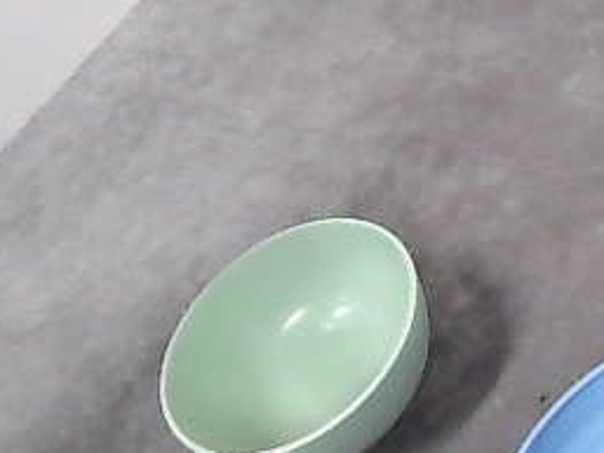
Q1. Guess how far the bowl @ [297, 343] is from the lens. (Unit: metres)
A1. 0.554 metres

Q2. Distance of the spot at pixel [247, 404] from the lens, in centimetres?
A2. 53.7 centimetres

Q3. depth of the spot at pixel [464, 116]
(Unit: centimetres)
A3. 61.2 centimetres

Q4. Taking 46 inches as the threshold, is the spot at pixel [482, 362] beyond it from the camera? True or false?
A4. False

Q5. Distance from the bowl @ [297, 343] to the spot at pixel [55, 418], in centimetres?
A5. 15.9 centimetres

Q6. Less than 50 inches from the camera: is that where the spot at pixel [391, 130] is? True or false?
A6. True

